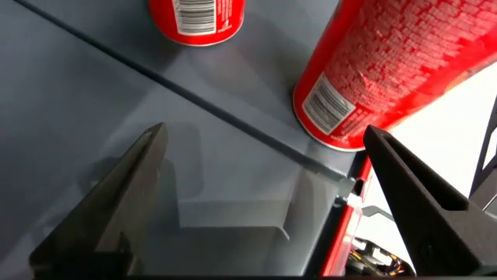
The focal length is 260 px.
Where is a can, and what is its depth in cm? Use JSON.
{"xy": [401, 47], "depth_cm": 9.2}
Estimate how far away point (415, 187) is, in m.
0.092
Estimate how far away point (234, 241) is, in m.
0.141
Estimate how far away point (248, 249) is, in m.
0.140
